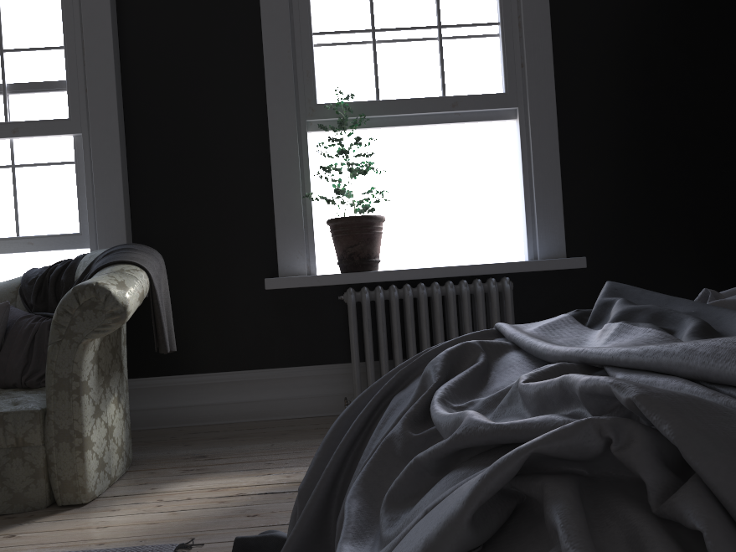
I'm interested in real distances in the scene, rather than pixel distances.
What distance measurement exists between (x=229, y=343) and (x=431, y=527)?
13.2 ft

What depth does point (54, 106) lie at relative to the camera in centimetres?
469

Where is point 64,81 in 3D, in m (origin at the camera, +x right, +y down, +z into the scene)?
(-1.91, -1.23, 4.69)

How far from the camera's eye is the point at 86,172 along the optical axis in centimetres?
467

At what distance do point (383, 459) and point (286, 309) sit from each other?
11.1 feet

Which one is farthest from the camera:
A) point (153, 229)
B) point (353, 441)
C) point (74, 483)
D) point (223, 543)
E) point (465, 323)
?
point (153, 229)

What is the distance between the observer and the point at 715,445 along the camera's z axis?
0.79 meters

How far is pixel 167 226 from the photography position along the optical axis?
479cm

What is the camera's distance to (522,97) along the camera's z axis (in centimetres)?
478

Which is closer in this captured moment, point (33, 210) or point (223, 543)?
point (223, 543)

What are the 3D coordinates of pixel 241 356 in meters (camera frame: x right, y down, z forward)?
(-0.82, 0.52, 4.81)

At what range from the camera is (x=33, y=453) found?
3.12 meters

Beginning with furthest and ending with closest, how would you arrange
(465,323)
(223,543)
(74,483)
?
1. (465,323)
2. (74,483)
3. (223,543)

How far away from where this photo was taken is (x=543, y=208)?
475 centimetres

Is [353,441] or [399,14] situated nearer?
[353,441]

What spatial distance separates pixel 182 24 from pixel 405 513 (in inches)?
169

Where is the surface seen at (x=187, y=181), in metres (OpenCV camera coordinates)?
(-1.16, -0.61, 4.80)

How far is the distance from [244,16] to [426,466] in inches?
166

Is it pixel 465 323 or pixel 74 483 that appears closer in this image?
pixel 74 483

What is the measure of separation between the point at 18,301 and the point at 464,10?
10.6ft

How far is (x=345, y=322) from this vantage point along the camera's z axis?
15.9ft

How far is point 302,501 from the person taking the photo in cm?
213

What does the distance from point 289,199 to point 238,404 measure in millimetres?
1353
